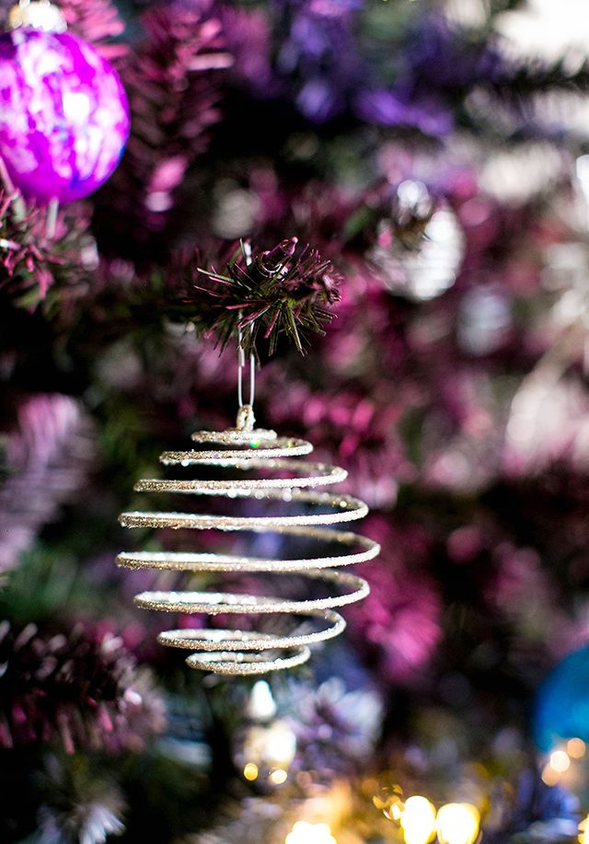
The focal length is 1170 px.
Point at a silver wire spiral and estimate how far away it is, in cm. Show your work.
Pixel: (297, 525)
Opposite edges: (249, 407), (251, 674)
Size in pixels = √((251 - 249)² + (674 - 407)²) = 267 px
Physical size ≈ 7.9 cm
Distance = focal length × physical size / size in pixels = 1170 × 7.9 / 267 = 34.6 cm
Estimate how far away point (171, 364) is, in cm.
45.0
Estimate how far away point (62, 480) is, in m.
0.40
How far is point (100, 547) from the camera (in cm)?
44.9
